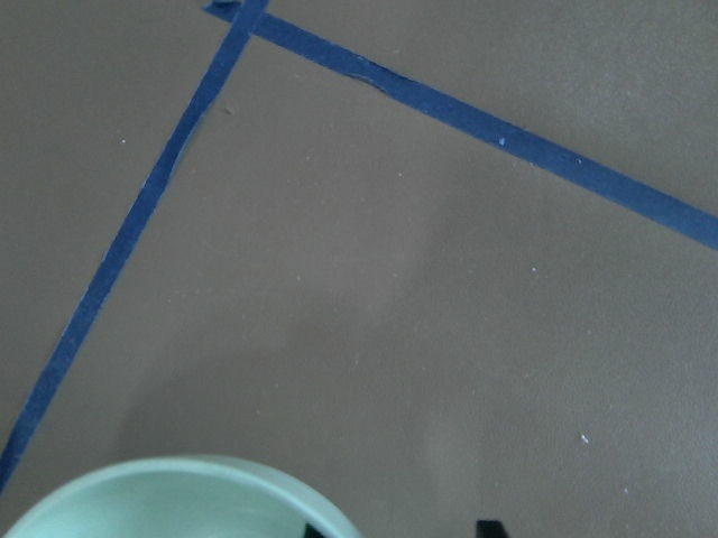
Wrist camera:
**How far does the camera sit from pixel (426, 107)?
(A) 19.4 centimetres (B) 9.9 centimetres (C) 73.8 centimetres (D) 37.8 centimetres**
(A) 19.4 centimetres

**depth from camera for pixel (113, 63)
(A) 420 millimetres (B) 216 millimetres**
(B) 216 millimetres

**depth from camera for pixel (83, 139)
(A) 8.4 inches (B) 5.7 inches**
(A) 8.4 inches

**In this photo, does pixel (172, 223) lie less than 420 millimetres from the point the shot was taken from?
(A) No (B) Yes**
(B) Yes

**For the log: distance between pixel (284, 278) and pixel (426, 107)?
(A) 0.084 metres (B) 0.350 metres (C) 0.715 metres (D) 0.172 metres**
(A) 0.084 metres

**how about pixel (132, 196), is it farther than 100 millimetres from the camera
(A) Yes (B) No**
(A) Yes

